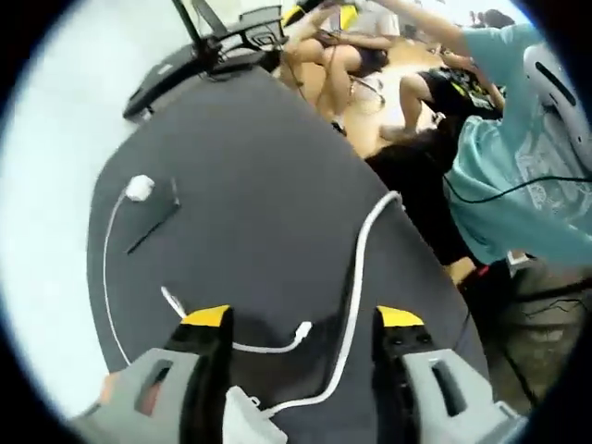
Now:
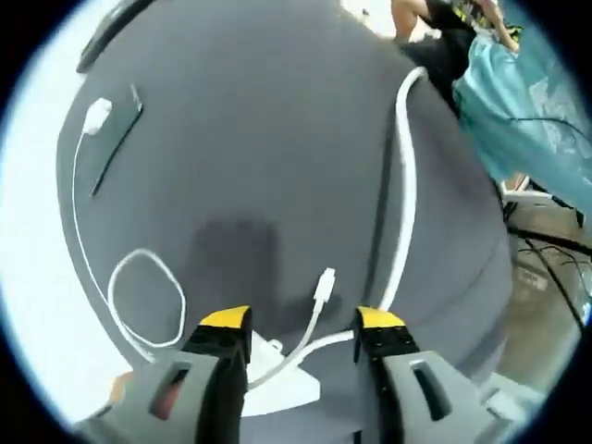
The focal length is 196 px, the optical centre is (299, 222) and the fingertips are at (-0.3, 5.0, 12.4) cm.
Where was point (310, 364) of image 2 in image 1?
[281, 421]
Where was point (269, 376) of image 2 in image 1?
[244, 420]
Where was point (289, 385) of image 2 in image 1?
[262, 433]
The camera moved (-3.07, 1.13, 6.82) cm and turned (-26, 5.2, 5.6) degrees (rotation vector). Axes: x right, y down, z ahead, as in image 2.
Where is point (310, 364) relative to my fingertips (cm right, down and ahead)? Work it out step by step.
Same point in image 1: (281, 421)
Lens distortion: too large to triangulate
Estimated depth ≈ 15.8 cm
Right of the camera ≈ 1.1 cm
Down from the camera ≈ 14.2 cm
Offset = (right, down, depth) - fingertips = (1.1, 14.2, 15.8) - (-0.3, 5.0, 12.4) = (1.4, 9.2, 3.4) cm
Between the fingers? no
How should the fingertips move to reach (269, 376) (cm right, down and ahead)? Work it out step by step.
Same point in image 1: (244, 420)
Lens distortion: too large to triangulate
Estimated depth ≈ 12.9 cm
Right of the camera ≈ -2.6 cm
Down from the camera ≈ 13.3 cm
Offset = (right, down, depth) - fingertips = (-2.6, 13.3, 12.9) - (-0.3, 5.0, 12.4) = (-2.3, 8.3, 0.5) cm
Between the fingers? no
